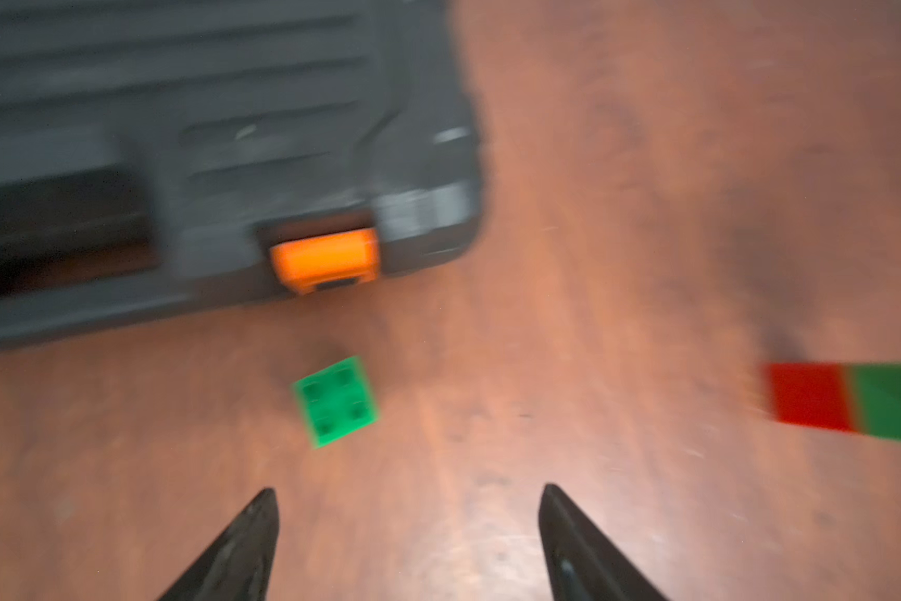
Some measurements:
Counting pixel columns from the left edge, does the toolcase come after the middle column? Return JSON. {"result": "no"}
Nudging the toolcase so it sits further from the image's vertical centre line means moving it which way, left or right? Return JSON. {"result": "left"}
